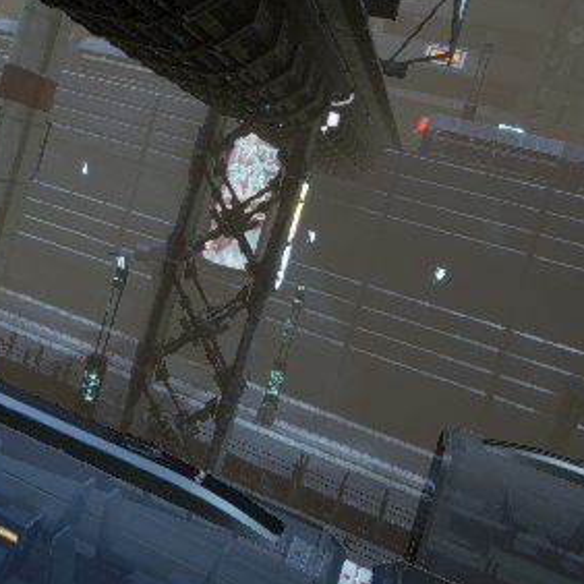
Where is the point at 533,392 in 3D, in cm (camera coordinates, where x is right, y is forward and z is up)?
(947, 2918, -374)

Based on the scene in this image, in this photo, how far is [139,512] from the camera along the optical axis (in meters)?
17.0

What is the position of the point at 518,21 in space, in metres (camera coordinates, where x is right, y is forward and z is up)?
(12.50, 36.99, 15.22)

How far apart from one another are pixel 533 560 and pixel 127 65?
27919 mm

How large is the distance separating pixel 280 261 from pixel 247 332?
2.15 metres

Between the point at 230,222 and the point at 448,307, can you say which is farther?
the point at 448,307

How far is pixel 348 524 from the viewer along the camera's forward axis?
2013cm

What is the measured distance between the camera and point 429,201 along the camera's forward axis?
2940 centimetres

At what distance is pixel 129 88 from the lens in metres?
31.6

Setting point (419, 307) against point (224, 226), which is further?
point (419, 307)

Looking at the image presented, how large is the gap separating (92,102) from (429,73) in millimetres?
19527

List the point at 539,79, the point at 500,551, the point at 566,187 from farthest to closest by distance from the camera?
the point at 539,79 > the point at 566,187 > the point at 500,551

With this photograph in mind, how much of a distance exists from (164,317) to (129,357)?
11.4 m

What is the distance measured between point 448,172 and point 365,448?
39.0 ft

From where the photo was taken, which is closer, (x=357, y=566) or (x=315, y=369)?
(x=357, y=566)

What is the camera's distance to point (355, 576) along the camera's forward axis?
16.7 meters

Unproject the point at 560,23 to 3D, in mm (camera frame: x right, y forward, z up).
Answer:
(14806, 37375, 15153)

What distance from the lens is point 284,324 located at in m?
31.0

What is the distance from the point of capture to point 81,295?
33057 mm

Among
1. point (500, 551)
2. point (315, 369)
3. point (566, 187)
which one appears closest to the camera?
point (500, 551)

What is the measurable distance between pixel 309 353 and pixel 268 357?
1936 mm

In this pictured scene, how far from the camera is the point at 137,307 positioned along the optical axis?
3251cm

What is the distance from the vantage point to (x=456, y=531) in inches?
560
